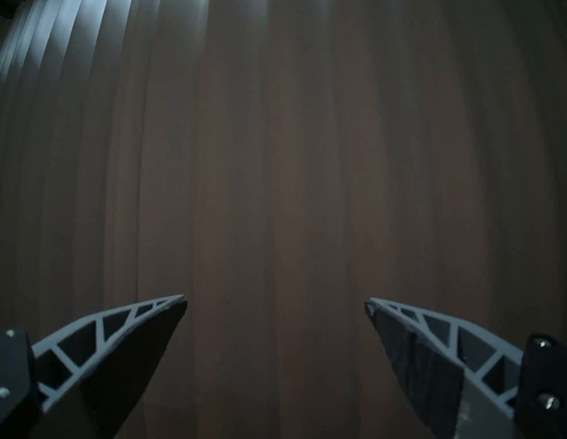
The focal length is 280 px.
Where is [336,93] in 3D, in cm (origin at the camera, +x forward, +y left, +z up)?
(77.8, -15.2, 35.8)

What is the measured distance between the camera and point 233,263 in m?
0.816

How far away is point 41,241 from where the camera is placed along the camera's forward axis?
3.386 feet

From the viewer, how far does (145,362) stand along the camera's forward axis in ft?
0.261

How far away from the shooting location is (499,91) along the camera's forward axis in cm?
66.6

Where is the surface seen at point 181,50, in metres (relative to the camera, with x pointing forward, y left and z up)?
(0.970, 0.374, 0.628)

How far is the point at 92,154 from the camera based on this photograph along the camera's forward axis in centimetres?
99.5

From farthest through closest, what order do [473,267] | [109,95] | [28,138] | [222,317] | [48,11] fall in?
[48,11], [28,138], [109,95], [222,317], [473,267]

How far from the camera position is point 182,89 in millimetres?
942

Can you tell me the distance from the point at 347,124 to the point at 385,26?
334mm

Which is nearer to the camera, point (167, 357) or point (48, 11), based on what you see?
point (167, 357)

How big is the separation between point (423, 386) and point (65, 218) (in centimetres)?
129.7

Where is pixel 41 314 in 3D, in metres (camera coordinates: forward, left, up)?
(0.995, 1.000, -0.394)

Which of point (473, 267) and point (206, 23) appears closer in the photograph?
point (473, 267)

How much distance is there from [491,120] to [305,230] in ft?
1.869

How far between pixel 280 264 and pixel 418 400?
697 mm

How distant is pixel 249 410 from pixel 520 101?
114.4 centimetres

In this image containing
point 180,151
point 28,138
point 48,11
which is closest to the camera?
point 180,151

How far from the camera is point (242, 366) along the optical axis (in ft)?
2.553

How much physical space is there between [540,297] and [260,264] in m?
0.728

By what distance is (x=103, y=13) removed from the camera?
3.619 ft

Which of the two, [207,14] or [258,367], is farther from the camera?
[207,14]

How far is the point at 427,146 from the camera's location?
0.699 m
